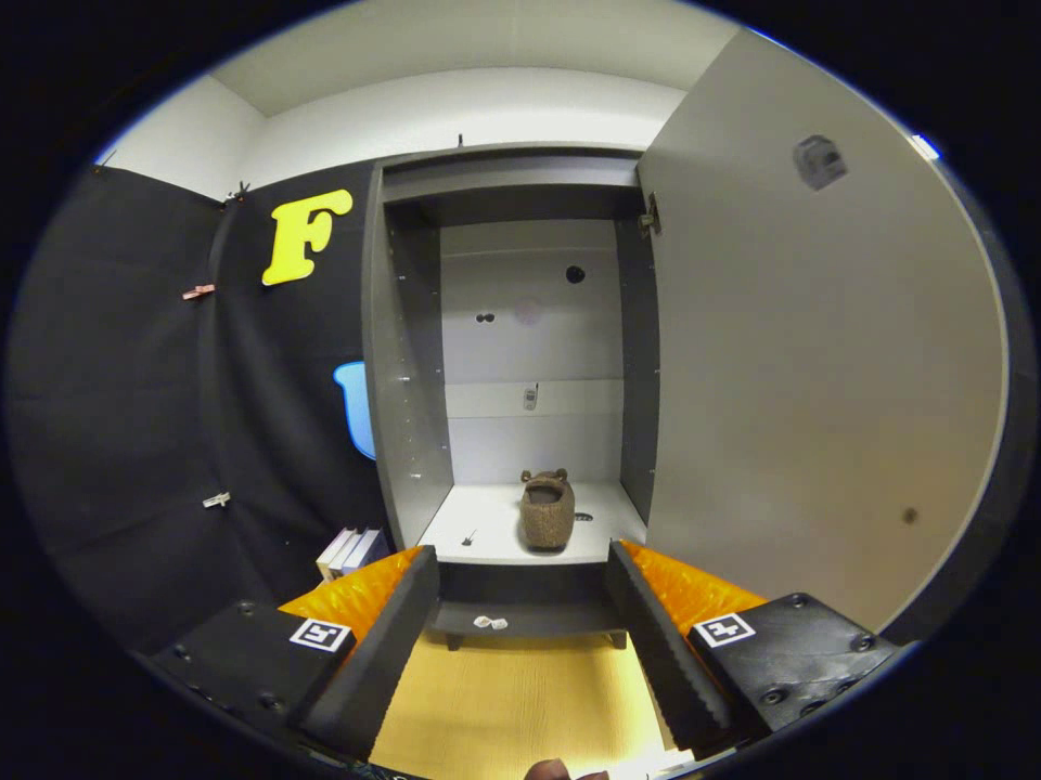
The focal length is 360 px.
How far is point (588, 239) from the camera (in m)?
0.622
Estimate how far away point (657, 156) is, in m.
0.277
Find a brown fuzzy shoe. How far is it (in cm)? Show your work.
Position in the image: (551, 507)
Endpoints: (521, 509), (574, 509)
Apparent span = 574 − 521 = 53 px
Actual span ≈ 7.3 cm
Depth = focal length × actual span ÷ apparent span = 360 × 7.3 ÷ 53 = 49.6 cm
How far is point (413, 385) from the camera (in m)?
0.515
